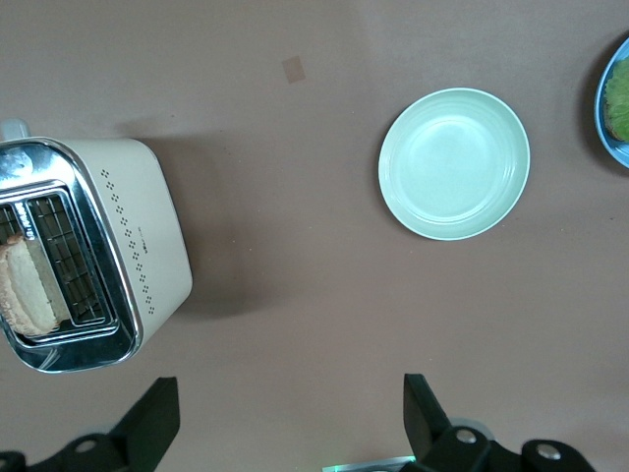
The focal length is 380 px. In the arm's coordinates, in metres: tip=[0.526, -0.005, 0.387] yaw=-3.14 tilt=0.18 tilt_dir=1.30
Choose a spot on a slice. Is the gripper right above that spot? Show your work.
Slice: pixel (33, 305)
Where the gripper would land: (323, 210)
Error right in the image ≈ -0.282 m
Error up in the image ≈ -0.054 m
Image right, in the arm's axes = (cos(yaw), sin(yaw)) = (cos(-3.14), sin(-3.14)) = (-1.000, -0.002)
Image up, in the arm's axes = (-sin(yaw), cos(yaw)) = (0.002, -1.000)
Move = error right × image right + error up × image up = -0.282 × (-1.000, -0.002) + (-0.054) × (0.002, -1.000) = (0.282, 0.055) m
Goal = tip + move = (0.526, -0.005) + (0.282, 0.055) = (0.808, 0.050) m
Distance to move = √(0.282² + 0.055²) = 0.287 m
Lined up (within 0.02 m)? 0.287 ≥ 0.02, so no
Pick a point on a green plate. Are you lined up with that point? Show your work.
Green plate: pixel (455, 162)
Where the gripper would land: (323, 210)
Error right in the image ≈ 0.180 m
Error up in the image ≈ 0.066 m
Image right, in the arm's axes = (cos(yaw), sin(yaw)) = (cos(-3.14), sin(-3.14)) = (-1.000, -0.002)
Image up, in the arm's axes = (-sin(yaw), cos(yaw)) = (0.002, -1.000)
Move = error right × image right + error up × image up = 0.180 × (-1.000, -0.002) + 0.066 × (0.002, -1.000) = (-0.180, -0.066) m
Goal = tip + move = (0.526, -0.005) + (-0.180, -0.066) = (0.346, -0.071) m
Distance to move = √((-0.180)² + (-0.066)²) = 0.192 m
Lined up (within 0.02 m)? 0.192 ≥ 0.02, so no
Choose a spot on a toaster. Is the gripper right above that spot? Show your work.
Toaster: pixel (90, 199)
Where the gripper would land: (323, 210)
Error right in the image ≈ -0.222 m
Error up in the image ≈ 0.048 m
Image right, in the arm's axes = (cos(yaw), sin(yaw)) = (cos(-3.14), sin(-3.14)) = (-1.000, -0.002)
Image up, in the arm's axes = (-sin(yaw), cos(yaw)) = (0.002, -1.000)
Move = error right × image right + error up × image up = -0.222 × (-1.000, -0.002) + 0.048 × (0.002, -1.000) = (0.222, -0.048) m
Goal = tip + move = (0.526, -0.005) + (0.222, -0.048) = (0.748, -0.053) m
Distance to move = √(0.222² + (-0.048)²) = 0.227 m
Lined up (within 0.02 m)? 0.227 ≥ 0.02, so no
